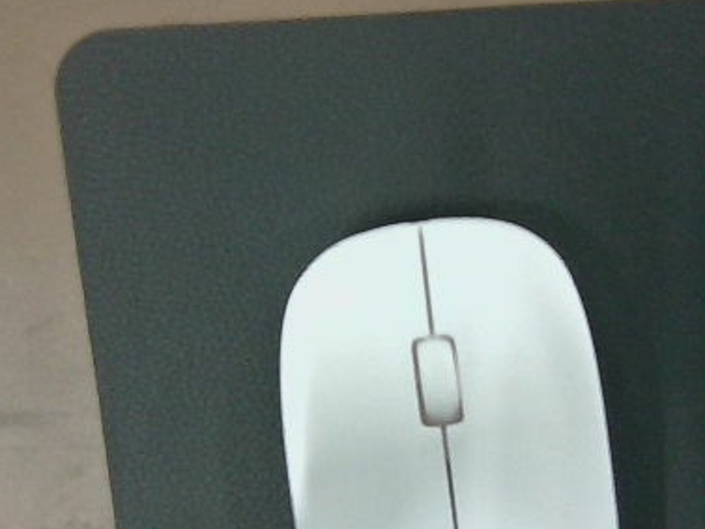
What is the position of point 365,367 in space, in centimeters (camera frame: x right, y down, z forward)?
(0.2, 1.8, 15.4)

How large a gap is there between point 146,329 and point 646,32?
0.113 meters

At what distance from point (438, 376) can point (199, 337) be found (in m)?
0.053

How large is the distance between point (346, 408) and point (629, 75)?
82 millimetres

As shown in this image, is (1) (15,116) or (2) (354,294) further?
(1) (15,116)

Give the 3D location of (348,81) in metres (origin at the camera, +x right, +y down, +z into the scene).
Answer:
(-0.001, -0.035, 0.168)

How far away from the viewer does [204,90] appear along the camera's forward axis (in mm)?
171

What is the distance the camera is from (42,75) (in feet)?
0.572

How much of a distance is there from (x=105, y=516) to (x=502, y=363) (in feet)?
0.305

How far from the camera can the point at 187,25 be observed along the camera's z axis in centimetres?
17.0

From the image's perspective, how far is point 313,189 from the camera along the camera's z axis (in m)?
0.172

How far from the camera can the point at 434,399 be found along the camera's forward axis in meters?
0.152

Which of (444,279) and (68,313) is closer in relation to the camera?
(444,279)

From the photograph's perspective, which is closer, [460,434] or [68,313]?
[460,434]

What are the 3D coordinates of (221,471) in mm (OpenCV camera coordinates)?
(-27, 43, 182)

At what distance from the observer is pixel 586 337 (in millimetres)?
152

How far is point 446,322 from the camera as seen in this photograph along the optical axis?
6.02 inches

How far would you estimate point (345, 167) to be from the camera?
0.171 m

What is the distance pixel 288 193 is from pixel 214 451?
56mm

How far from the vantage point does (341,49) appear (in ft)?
0.548

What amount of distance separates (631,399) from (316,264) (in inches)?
2.73
